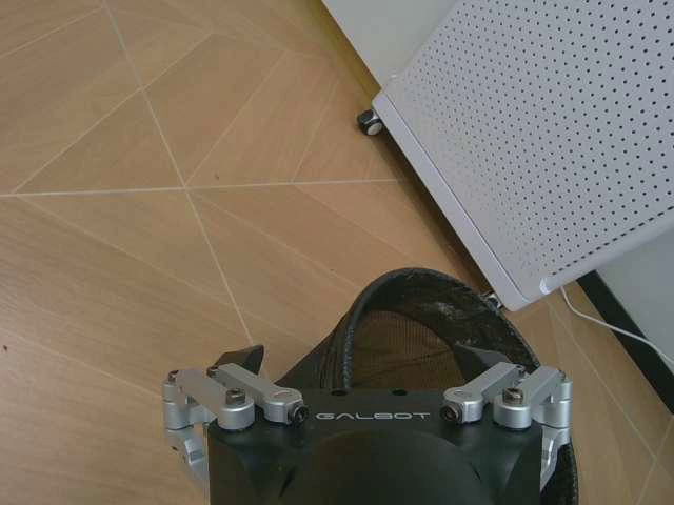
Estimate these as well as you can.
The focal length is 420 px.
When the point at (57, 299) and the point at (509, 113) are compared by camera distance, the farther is the point at (509, 113).
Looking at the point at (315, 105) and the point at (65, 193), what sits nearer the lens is the point at (65, 193).
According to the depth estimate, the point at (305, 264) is 66.8 cm from the camera.
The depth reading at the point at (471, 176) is 81.5 cm.
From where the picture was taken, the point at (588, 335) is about 106.4 cm away.
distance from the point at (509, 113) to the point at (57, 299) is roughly 74.5 cm
